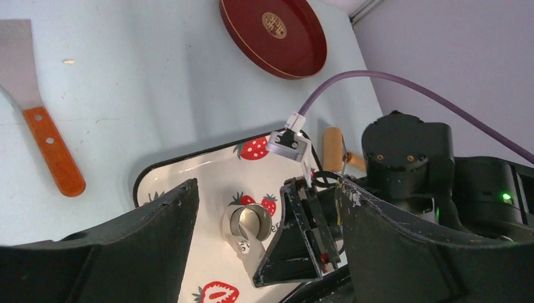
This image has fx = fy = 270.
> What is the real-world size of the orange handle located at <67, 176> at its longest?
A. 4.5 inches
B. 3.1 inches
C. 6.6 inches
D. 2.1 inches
A.
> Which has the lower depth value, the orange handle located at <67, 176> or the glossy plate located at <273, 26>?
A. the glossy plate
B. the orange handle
B.
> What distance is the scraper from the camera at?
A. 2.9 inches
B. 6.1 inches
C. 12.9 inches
C.
